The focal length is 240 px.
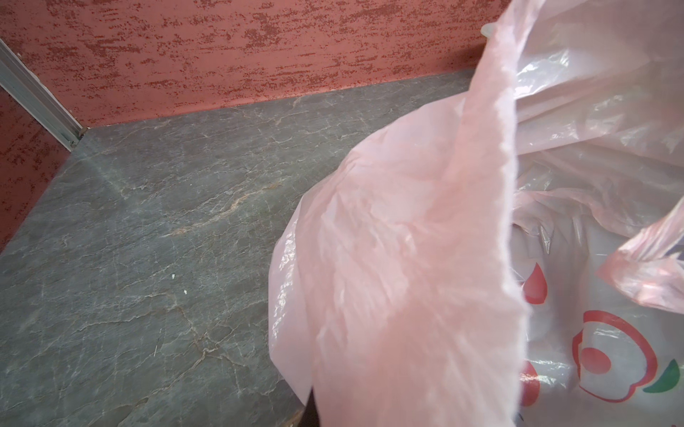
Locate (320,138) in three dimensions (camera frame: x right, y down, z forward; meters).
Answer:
(-0.035, -0.125, 0.445)

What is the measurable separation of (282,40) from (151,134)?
31.1 centimetres

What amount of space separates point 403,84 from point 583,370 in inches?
21.05

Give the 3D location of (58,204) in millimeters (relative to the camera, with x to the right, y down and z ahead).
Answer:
(-435, -10, 371)

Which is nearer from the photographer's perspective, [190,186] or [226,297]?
[226,297]

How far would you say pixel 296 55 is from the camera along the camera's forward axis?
0.508 metres

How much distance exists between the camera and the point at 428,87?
1.776 feet

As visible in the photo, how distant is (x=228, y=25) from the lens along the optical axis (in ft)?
1.463

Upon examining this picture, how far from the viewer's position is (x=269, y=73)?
1.712 ft

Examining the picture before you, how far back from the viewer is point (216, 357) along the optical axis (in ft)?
0.789

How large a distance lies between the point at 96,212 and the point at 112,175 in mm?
80

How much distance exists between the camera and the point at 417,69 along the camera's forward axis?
0.587 metres

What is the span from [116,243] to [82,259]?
0.040 metres

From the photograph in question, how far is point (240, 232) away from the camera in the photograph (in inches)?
12.95

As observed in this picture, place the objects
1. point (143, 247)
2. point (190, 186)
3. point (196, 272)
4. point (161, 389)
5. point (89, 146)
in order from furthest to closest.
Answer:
1. point (89, 146)
2. point (190, 186)
3. point (143, 247)
4. point (196, 272)
5. point (161, 389)

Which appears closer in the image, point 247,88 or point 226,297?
point 226,297

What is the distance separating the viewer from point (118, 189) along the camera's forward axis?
15.15 inches

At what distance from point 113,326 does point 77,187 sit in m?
0.270

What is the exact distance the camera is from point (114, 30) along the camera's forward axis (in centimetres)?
41.7

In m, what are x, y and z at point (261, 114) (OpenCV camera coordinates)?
(-0.162, -0.189, 0.501)

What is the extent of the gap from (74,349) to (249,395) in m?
0.197

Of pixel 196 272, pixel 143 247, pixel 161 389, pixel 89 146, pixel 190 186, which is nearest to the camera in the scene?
pixel 161 389

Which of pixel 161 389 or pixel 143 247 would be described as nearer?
pixel 161 389
